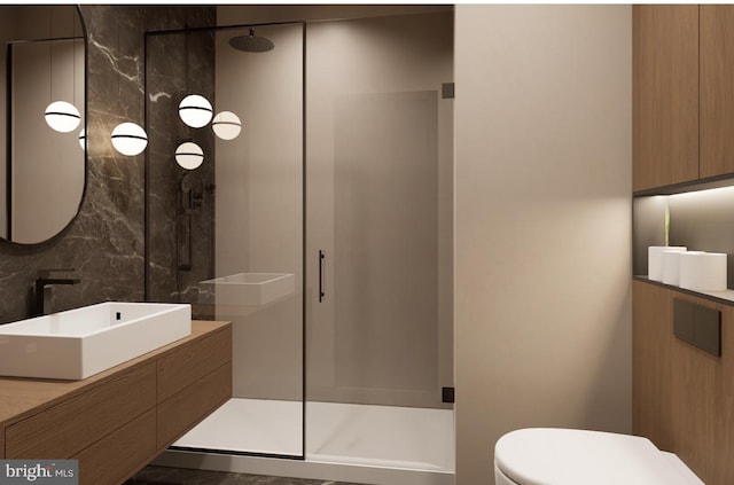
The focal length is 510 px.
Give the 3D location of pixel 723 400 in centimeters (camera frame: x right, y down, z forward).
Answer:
(87, 39, 126)

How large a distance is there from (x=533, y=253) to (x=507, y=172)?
1.10ft

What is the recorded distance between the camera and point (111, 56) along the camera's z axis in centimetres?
235

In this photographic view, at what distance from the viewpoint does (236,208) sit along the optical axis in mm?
2627

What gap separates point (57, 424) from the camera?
4.33ft

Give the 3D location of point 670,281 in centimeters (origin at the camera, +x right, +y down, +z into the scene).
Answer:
(95, 12, 162)

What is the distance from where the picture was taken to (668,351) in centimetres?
161

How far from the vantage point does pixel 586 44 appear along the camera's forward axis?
6.46 ft

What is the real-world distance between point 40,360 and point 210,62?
165cm

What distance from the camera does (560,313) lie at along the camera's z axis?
200 cm

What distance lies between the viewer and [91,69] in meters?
2.21

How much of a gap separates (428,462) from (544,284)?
105 cm

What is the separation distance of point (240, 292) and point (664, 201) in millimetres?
1935

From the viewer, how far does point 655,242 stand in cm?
194

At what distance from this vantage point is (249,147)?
8.59 feet

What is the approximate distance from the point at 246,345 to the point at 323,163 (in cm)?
106

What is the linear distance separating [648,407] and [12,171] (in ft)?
7.82

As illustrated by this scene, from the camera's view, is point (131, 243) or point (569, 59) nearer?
point (569, 59)

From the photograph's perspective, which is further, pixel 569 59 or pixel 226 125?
pixel 226 125

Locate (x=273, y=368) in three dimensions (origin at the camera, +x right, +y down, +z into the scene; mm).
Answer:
(-473, 638, 2600)
